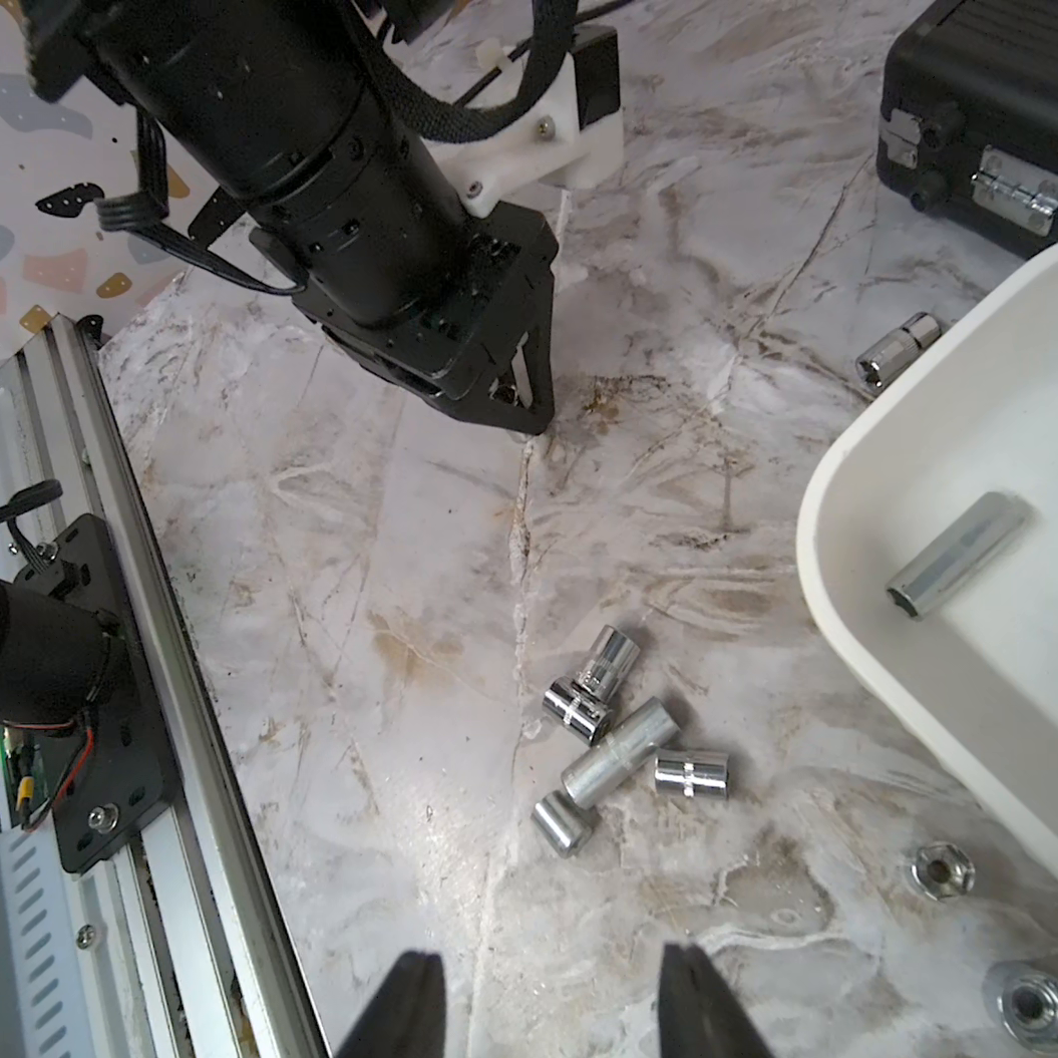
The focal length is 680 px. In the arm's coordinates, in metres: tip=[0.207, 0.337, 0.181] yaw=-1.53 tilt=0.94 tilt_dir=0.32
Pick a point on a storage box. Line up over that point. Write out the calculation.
Storage box: pixel (829, 543)
Going straight down, the gripper lands at: (722, 948)
Gap right in the image ≈ 0.052 m
Gap up in the image ≈ 0.111 m
Image right, in the arm's axes = (cos(yaw), sin(yaw)) = (cos(-1.53), sin(-1.53)) = (0.041, -0.999)
Image up, in the arm's axes = (-sin(yaw), cos(yaw)) = (0.999, 0.041)
Move = gap right × image right + gap up × image up = 0.052 × (0.041, -0.999) + 0.111 × (0.999, 0.041) = (0.113, -0.047) m
Goal = tip + move = (0.207, 0.337) + (0.113, -0.047) = (0.320, 0.290) m
Distance to move = √(0.113² + (-0.047)²) = 0.122 m
Lined up already (within 0.02 m)? 0.122 ≥ 0.02, so no
